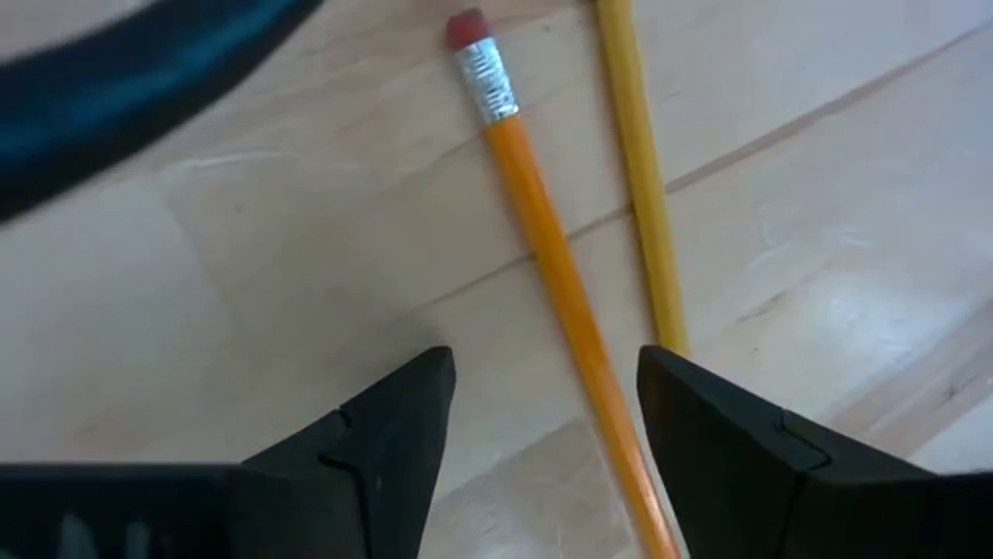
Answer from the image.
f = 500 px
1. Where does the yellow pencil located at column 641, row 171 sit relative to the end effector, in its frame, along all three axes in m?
0.020 m right; 0.042 m up; 0.012 m forward
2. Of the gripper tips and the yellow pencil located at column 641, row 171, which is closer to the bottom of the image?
the gripper tips
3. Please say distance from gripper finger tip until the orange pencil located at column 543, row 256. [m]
0.026 m
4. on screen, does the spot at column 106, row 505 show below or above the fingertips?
below
